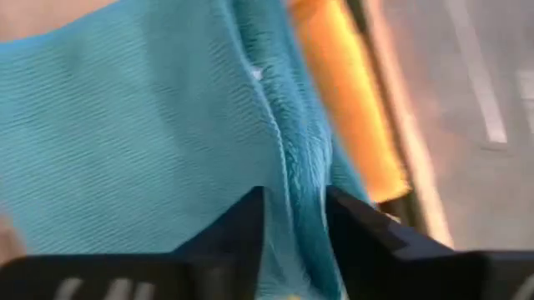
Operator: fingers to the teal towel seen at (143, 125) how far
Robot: approx. 7.3 cm
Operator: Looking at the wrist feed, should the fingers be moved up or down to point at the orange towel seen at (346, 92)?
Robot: up
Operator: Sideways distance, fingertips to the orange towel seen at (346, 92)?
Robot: right: 2.3 cm
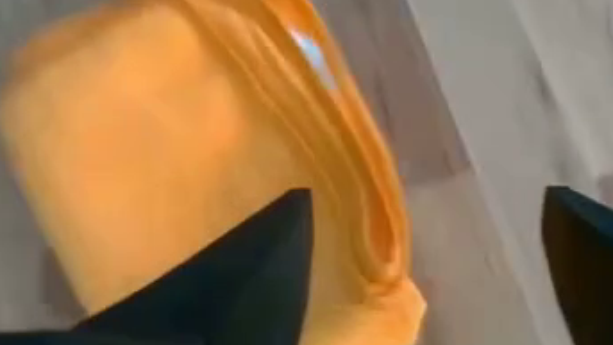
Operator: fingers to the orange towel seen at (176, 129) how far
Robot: approx. 12.5 cm
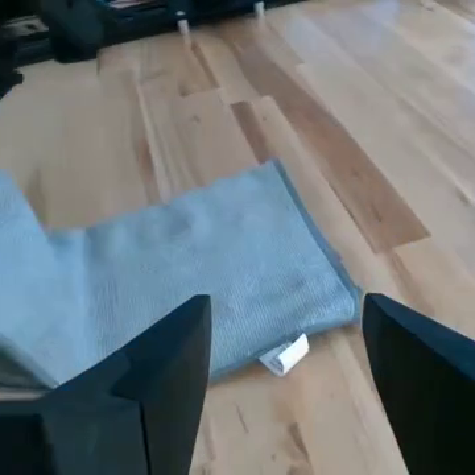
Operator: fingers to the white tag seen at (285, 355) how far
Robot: approx. 14.6 cm
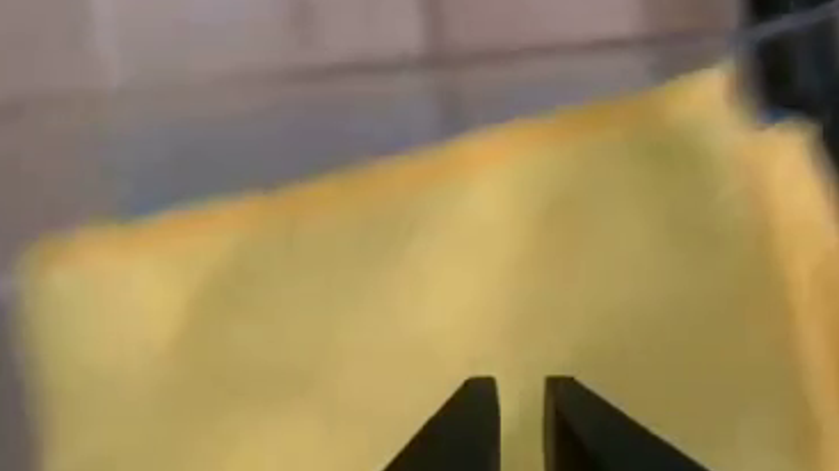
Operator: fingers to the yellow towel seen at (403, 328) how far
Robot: approx. 7.2 cm
